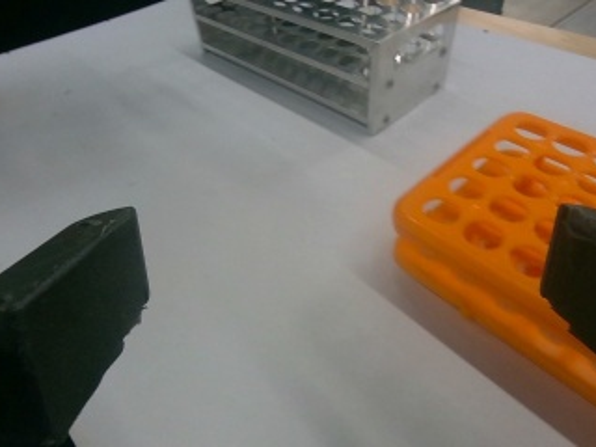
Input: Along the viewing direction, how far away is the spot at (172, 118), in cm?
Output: 36.1 cm
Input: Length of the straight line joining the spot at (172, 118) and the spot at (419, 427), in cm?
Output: 30.8 cm
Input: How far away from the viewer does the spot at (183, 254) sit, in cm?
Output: 25.1 cm
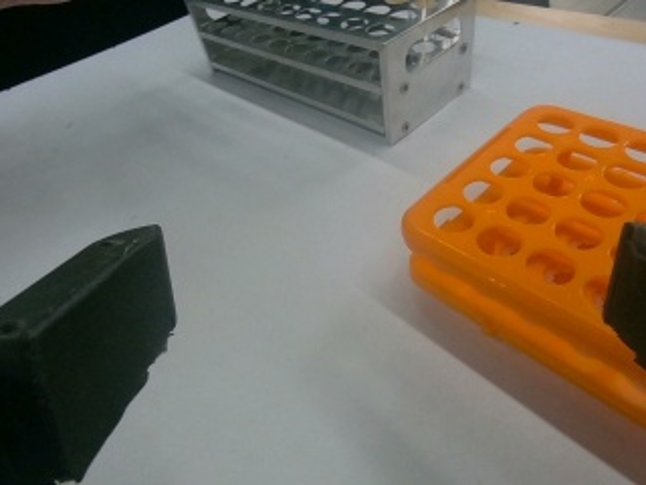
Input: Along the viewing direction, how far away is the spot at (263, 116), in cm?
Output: 37.5 cm
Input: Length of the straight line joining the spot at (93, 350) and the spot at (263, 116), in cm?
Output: 33.1 cm
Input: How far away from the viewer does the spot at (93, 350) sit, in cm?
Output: 6.8 cm
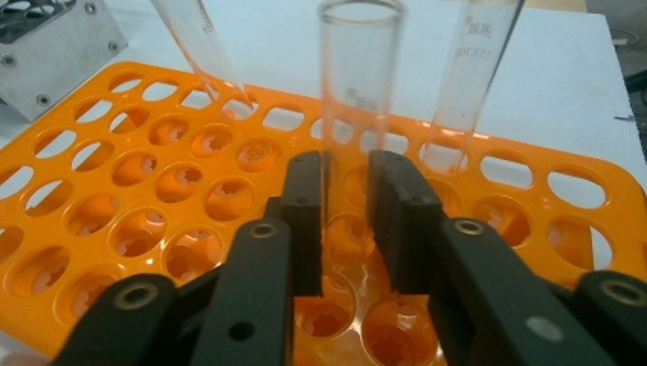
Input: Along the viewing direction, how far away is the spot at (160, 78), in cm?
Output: 16.6 cm
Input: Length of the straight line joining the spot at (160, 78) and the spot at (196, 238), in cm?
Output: 9.8 cm
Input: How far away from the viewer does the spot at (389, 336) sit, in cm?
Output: 8.3 cm
